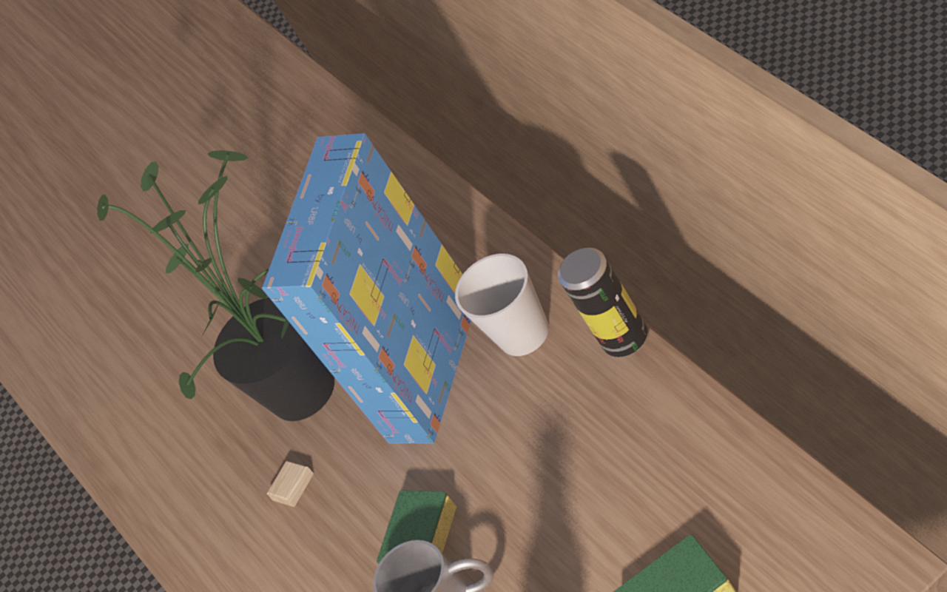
(1) Checking: how far is the block at (290, 483) from my camera right now? (Unit: m) Just the number.
Solution: 2.32
(2) What distance separates the box at (371, 289) from the camera? (Unit: m) Just the number.
Solution: 2.19
(3) Does the gap between the lens and the cup at (503, 303) exceed 1.2 m? True or false?
Solution: True.
(4) I'd like the distance from the camera to the sponge at (419, 519). (Unit: m) Just the number.
Solution: 2.20
(5) From the spot at (447, 266), how far is the cup at (503, 303)? (Unit: m) Just the number.
Solution: 0.07
(6) What's the range from the camera to the spot at (397, 230)? (Unit: m) Just the number.
Solution: 2.24
